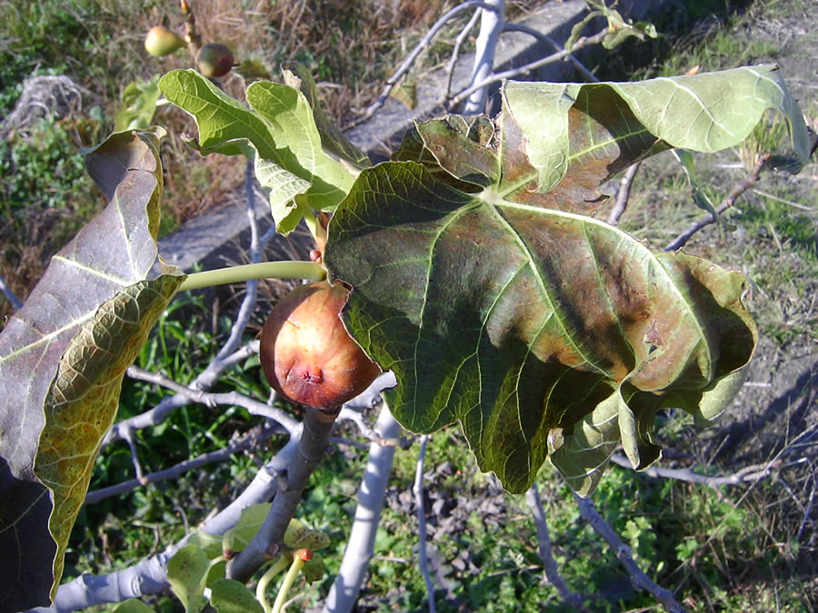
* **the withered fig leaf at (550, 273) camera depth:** 38.8 centimetres
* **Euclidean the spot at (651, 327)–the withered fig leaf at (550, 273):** 4.0 centimetres
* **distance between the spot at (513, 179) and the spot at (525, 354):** 6.6 centimetres
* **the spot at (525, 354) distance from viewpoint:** 39.4 centimetres
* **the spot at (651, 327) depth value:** 38.1 centimetres
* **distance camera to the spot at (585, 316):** 39.0 centimetres
